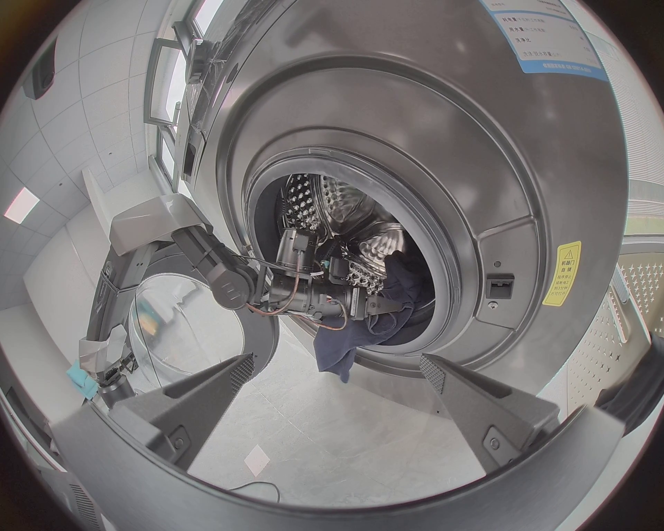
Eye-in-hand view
<question>Judge whether the spot at (344,128) lies more than 7 cm away from the camera. (yes/no)</question>
<answer>yes</answer>
<question>If I drew a straight line from the spot at (208,213) to the spot at (361,109), how long would it be?</question>
<answer>Close to 39.0 cm.</answer>
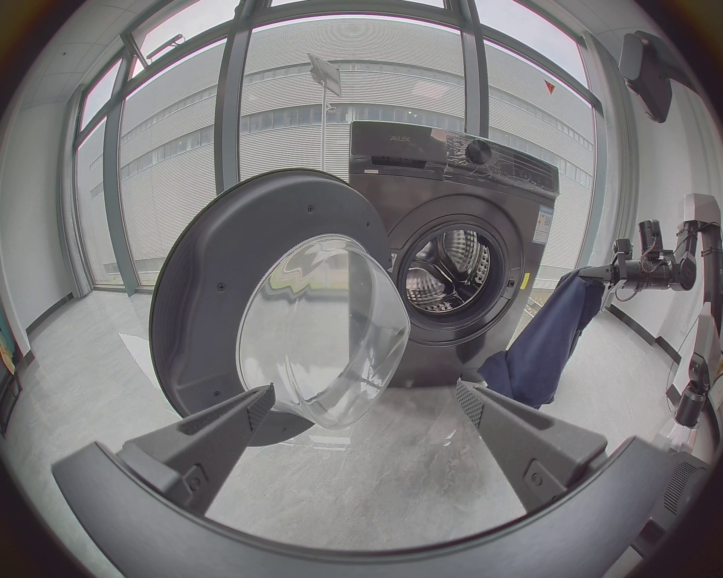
<question>Judge whether the spot at (290,154) lies more than 70 cm away from the camera. (yes/no)</question>
<answer>yes</answer>
<question>If I drew a straight line from the spot at (371,192) to the spot at (415,335), how long would it be?</question>
<answer>Close to 42.3 cm.</answer>
